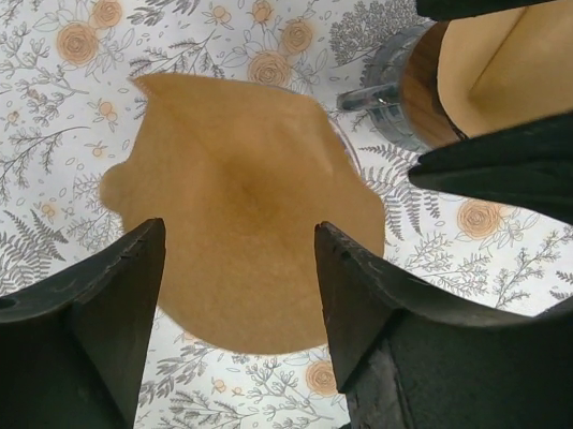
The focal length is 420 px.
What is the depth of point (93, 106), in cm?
39.7
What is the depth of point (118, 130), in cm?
39.9
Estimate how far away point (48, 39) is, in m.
0.392
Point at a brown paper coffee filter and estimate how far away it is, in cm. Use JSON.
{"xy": [237, 187], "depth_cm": 20.2}
